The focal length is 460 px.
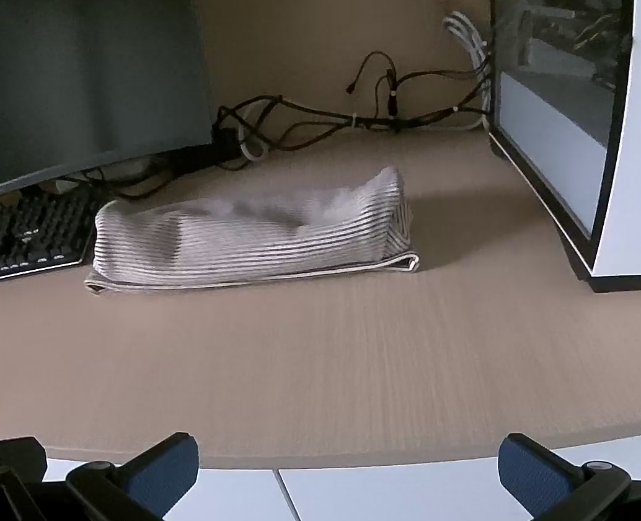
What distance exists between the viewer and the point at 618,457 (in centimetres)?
25.2

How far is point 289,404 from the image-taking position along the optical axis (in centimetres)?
30.1

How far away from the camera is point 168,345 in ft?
1.196

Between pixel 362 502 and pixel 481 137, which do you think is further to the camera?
pixel 481 137

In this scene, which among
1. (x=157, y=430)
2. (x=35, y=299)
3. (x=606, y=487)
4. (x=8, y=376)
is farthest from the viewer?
(x=35, y=299)

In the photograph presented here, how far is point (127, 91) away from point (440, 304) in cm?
41.1

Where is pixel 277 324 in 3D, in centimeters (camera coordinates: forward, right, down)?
(36.8, -3.5, 5.1)

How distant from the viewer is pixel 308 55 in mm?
636

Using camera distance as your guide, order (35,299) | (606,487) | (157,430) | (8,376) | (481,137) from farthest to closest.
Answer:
(481,137) > (35,299) > (8,376) > (157,430) > (606,487)

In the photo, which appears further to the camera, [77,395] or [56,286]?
[56,286]

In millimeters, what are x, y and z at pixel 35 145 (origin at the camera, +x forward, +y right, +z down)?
(505, -366, -162)

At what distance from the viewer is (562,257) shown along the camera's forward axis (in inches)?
15.64

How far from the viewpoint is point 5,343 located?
1.314ft

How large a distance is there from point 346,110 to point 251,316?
1.365 ft

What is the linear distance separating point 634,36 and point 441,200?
30.1 cm

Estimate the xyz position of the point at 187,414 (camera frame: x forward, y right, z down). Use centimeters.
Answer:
(30.4, -9.5, 10.6)

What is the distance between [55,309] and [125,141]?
0.686 ft

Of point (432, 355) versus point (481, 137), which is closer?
point (432, 355)

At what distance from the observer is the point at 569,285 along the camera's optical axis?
0.363 m

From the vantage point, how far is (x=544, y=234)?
1.412ft

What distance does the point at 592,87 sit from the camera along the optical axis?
306 mm

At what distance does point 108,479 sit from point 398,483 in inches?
9.30

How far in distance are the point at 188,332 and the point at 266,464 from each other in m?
0.145
